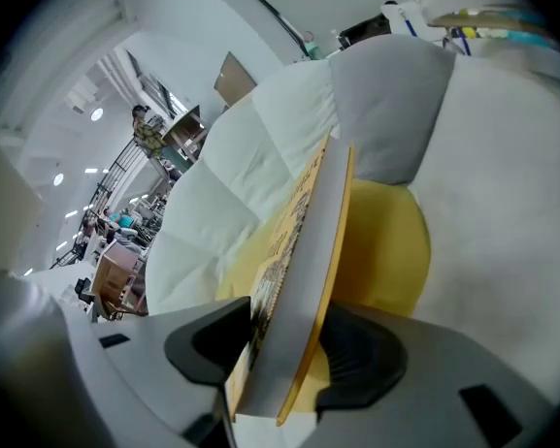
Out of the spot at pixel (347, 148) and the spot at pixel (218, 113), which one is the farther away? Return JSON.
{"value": "spot at pixel (218, 113)"}
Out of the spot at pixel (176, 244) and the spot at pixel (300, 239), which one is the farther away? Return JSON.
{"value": "spot at pixel (176, 244)"}
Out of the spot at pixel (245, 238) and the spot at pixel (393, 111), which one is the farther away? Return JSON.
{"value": "spot at pixel (245, 238)"}
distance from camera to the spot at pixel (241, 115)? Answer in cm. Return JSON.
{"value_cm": 37.3}
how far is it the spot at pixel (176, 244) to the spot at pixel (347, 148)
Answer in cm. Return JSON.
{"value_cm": 43.5}
